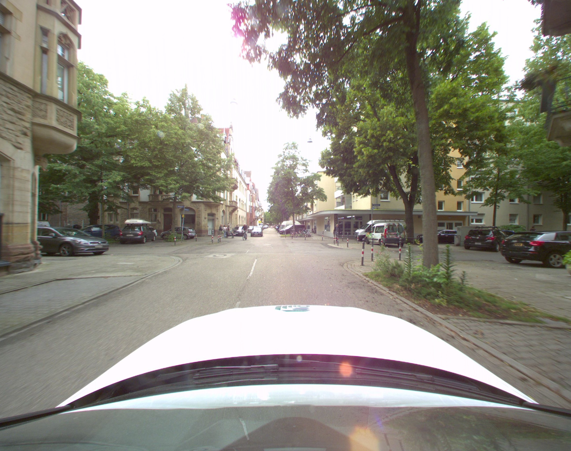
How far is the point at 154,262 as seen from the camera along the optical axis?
891 cm

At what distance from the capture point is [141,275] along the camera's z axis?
6.66 metres

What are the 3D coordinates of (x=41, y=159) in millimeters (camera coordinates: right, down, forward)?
(-8300, -2145, 7155)

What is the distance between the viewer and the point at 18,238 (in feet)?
20.2

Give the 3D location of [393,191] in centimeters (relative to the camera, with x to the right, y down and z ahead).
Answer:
(783, -240, 1604)

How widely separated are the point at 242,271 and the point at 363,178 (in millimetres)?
12303

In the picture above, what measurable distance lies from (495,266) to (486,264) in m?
0.39

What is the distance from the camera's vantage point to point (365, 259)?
33.2ft

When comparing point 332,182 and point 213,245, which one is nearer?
point 213,245

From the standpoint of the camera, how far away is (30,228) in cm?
649

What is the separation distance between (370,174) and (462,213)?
19370mm

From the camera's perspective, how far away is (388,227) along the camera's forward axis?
49.9ft

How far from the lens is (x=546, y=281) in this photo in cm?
556

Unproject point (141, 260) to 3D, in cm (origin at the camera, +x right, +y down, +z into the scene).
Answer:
(-639, 157, 925)

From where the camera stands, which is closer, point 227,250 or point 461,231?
point 227,250

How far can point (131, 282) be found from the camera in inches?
233

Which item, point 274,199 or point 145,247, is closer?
point 145,247

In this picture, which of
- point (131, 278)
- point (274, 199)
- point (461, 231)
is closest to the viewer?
point (131, 278)

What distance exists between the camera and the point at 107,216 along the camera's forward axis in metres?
29.3

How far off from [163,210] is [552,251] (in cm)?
3420

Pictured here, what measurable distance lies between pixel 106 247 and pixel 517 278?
664 inches

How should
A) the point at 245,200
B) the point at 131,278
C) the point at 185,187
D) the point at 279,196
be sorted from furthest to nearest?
the point at 245,200, the point at 279,196, the point at 185,187, the point at 131,278

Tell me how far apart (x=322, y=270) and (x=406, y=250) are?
2.64 meters
